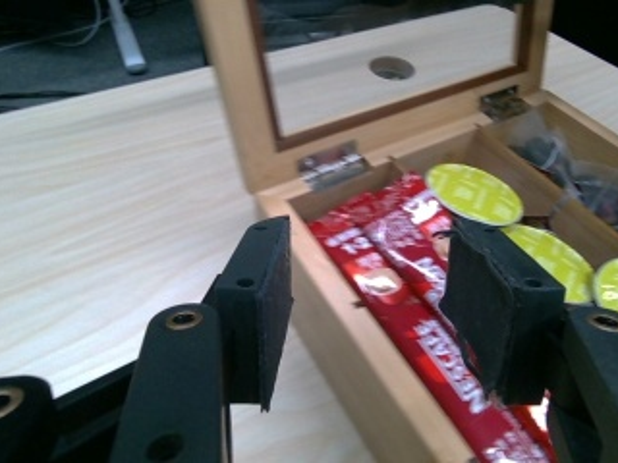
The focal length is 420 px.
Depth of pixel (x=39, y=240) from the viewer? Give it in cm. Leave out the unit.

28.8

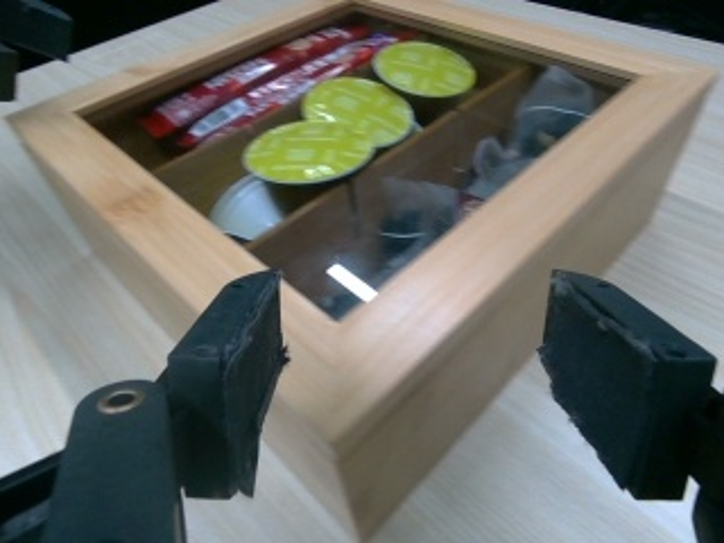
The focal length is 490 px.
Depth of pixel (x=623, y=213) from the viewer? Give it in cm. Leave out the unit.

21.1

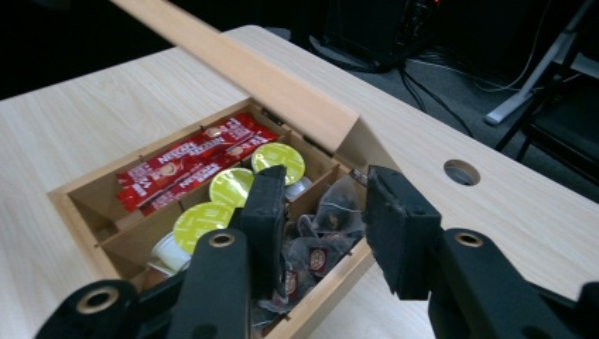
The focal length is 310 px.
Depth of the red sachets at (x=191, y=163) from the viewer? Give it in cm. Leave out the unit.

30.1

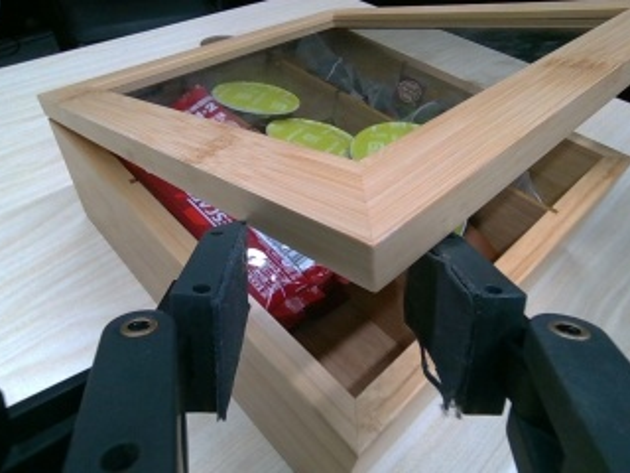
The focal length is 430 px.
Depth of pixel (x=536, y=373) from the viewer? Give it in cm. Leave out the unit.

6.5

